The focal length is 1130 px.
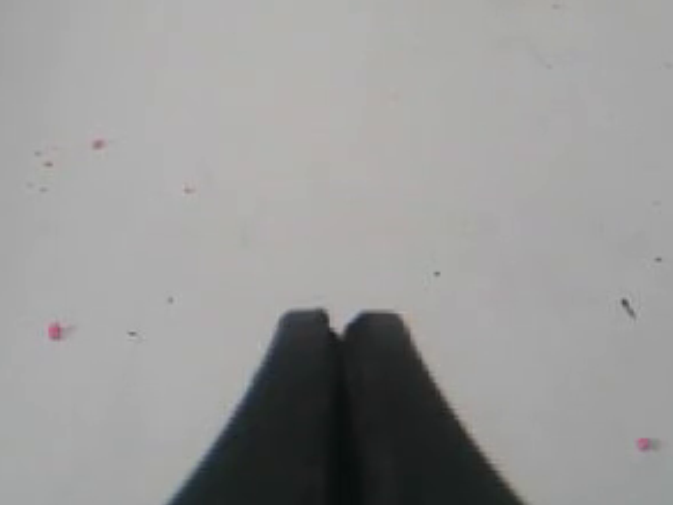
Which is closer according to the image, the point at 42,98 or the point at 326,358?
the point at 326,358

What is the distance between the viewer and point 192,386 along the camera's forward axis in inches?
12.50

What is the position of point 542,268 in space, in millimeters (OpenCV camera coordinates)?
(60, 4, 335)

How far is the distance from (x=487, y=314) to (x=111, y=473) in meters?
0.109

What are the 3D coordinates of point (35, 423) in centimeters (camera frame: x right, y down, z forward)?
(-8.1, 4.5, 31.4)

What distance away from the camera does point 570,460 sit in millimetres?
289

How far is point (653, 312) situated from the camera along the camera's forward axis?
32.0 centimetres

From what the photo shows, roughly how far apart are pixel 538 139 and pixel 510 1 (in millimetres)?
87

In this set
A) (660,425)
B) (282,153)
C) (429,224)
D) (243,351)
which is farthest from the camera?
(282,153)

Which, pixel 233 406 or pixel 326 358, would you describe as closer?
pixel 326 358

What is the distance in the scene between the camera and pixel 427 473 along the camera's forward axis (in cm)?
8.7

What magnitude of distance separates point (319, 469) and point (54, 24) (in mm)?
400

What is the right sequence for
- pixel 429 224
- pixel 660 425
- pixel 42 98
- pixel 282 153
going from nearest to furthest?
pixel 660 425 → pixel 429 224 → pixel 282 153 → pixel 42 98

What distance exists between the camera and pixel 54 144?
39.8 centimetres

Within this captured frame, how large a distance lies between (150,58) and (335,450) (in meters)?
0.358

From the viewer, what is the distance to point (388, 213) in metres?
0.357

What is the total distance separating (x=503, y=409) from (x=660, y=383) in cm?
4.1

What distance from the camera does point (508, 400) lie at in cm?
30.4

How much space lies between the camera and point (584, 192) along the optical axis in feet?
1.168

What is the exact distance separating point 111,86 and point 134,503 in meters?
0.179

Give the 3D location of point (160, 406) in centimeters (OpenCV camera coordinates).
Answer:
(-4.7, 4.1, 31.4)

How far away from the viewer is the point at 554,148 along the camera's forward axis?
0.372m

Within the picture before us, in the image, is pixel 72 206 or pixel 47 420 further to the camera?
pixel 72 206
